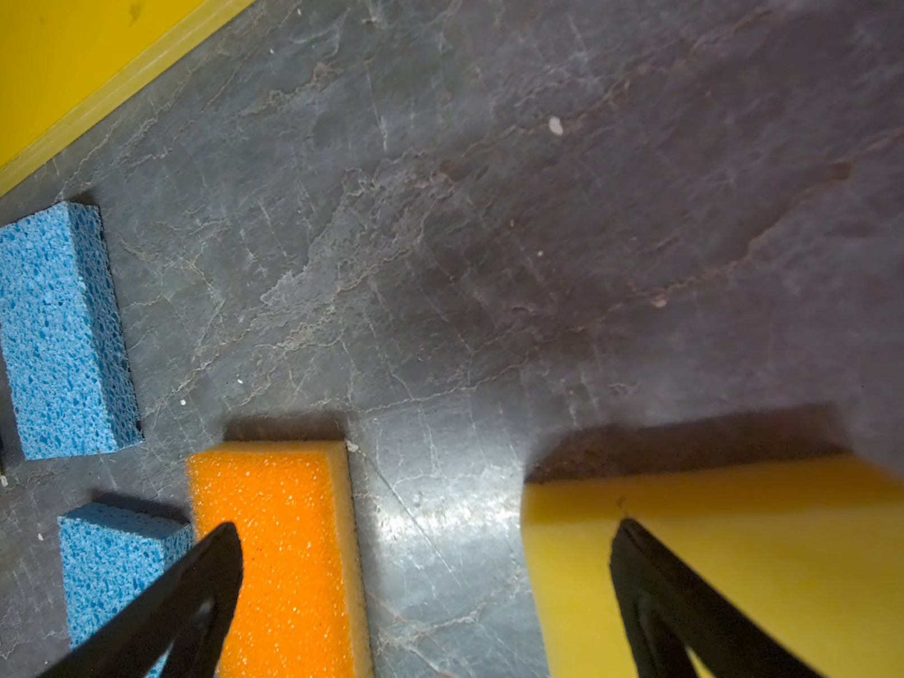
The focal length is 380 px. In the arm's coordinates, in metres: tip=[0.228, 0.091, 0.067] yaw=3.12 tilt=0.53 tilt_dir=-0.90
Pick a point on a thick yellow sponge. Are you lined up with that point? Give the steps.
Thick yellow sponge: at (825, 547)
Going straight down, the gripper lands at: (468, 458)
Gap right in the image ≈ 0.093 m
Gap up in the image ≈ 0.001 m
Image right, in the arm's axes = (cos(yaw), sin(yaw)) = (cos(3.12), sin(3.12)) = (-1.000, 0.022)
Image up, in the arm's axes = (-sin(yaw), cos(yaw)) = (-0.022, -1.000)
Move = gap right * image right + gap up * image up = 0.093 * (-1.000, 0.022) + 0.001 * (-0.022, -1.000) = (-0.093, 0.001) m
New position = tip + move = (0.228, 0.091) + (-0.093, 0.001) = (0.135, 0.092) m
Length of the move = sqrt((-0.093)^2 + 0.001^2) = 0.093 m
Lined up (within 0.02 m)? 0.093 >= 0.02, so no
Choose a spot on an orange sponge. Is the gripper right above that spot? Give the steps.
Orange sponge: at (278, 488)
Going straight down, the gripper lands at: (468, 458)
Gap right in the image ≈ -0.073 m
Gap up in the image ≈ -0.013 m
Image right, in the arm's axes = (cos(yaw), sin(yaw)) = (cos(3.12), sin(3.12)) = (-1.000, 0.022)
Image up, in the arm's axes = (-sin(yaw), cos(yaw)) = (-0.022, -1.000)
Move = gap right * image right + gap up * image up = -0.073 * (-1.000, 0.022) + (-0.013) * (-0.022, -1.000) = (0.073, 0.011) m
New position = tip + move = (0.228, 0.091) + (0.073, 0.011) = (0.301, 0.102) m
Length of the move = sqrt(0.073^2 + 0.011^2) = 0.074 m
Lined up (within 0.02 m)? 0.074 >= 0.02, so no
